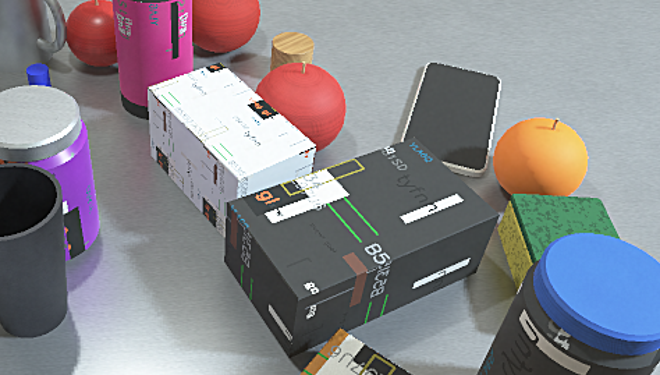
depth reading for the point at (617,247) (inches): 15.0
depth reading for the point at (249,134) (inches): 20.3
depth reading for the point at (499,112) (inches): 27.6
depth reading for the point at (348,336) (inches): 17.7
depth reading for the point at (513,113) (inches): 27.6
depth reading for the point at (205,201) (inches): 21.1
range to the point at (435,94) (inches): 27.4
